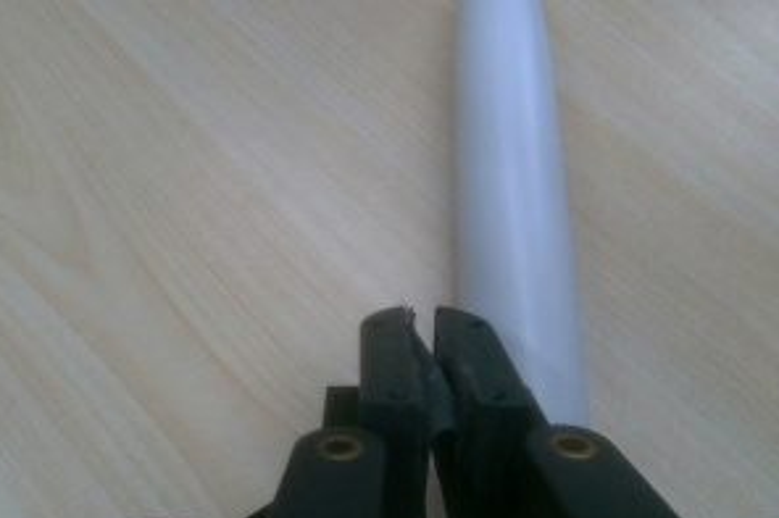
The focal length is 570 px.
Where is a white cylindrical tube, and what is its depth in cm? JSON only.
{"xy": [517, 287], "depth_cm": 12.2}
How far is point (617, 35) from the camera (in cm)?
16.7
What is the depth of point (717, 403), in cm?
12.8
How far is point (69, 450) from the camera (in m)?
0.13
